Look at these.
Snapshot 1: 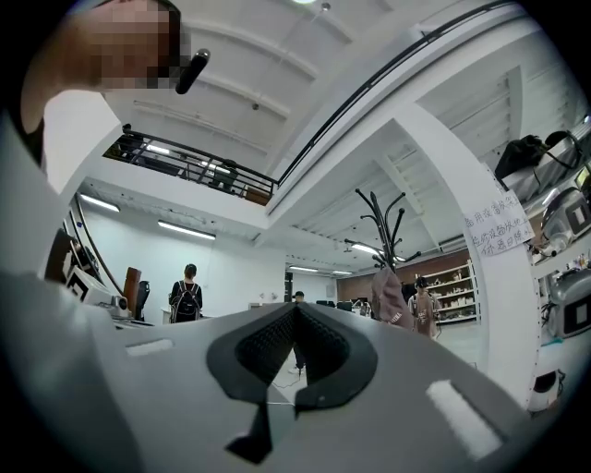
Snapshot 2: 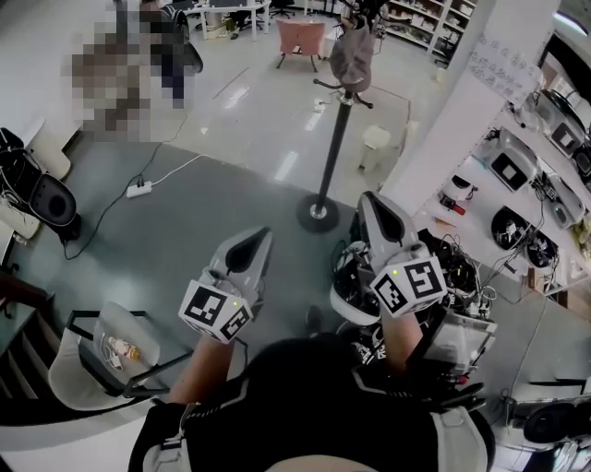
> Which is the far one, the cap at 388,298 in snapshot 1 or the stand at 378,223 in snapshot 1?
stand
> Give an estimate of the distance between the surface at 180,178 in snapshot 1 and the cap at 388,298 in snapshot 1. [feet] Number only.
9.8
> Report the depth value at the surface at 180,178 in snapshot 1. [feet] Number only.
6.2
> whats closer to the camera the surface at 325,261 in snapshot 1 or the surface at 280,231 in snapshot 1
surface at 280,231 in snapshot 1
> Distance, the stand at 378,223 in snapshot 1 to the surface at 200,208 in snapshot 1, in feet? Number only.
7.8
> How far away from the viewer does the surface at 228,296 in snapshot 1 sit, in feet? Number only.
9.1
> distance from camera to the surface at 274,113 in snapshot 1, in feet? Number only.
10.1
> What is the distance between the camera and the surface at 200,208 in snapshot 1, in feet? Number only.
6.4
